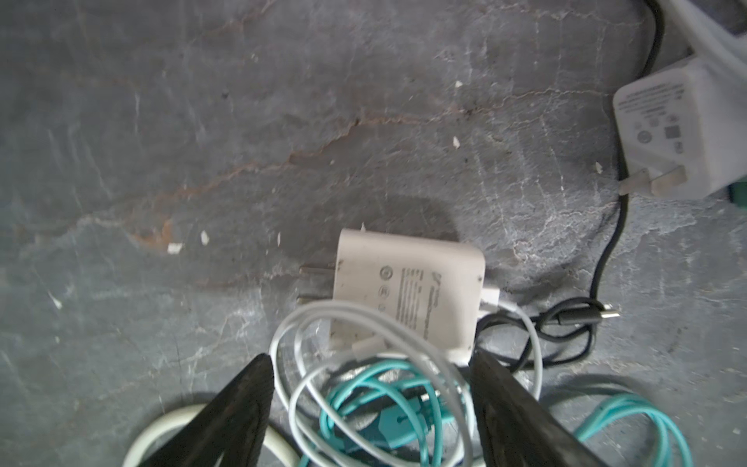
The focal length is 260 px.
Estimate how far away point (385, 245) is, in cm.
10.3
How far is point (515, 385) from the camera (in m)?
0.075
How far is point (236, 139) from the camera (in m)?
0.117
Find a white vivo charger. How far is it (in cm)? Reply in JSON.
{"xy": [413, 278], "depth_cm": 10.5}
